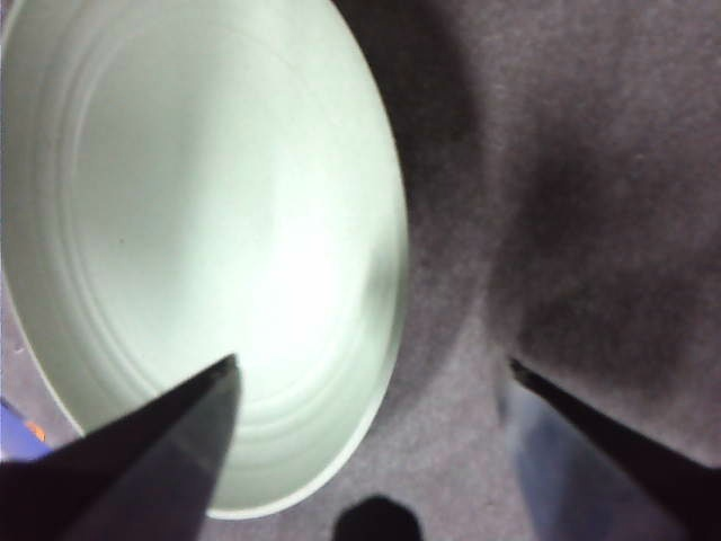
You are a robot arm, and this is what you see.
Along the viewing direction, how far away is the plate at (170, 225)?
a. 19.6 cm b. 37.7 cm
a. 19.6 cm
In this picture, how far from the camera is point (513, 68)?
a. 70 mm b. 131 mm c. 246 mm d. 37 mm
b. 131 mm
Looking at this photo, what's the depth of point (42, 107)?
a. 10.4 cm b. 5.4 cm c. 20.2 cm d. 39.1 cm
c. 20.2 cm
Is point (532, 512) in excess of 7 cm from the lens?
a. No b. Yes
b. Yes
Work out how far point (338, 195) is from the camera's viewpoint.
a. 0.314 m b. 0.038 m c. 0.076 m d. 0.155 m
d. 0.155 m
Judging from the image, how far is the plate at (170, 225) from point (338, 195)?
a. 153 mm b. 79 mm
b. 79 mm
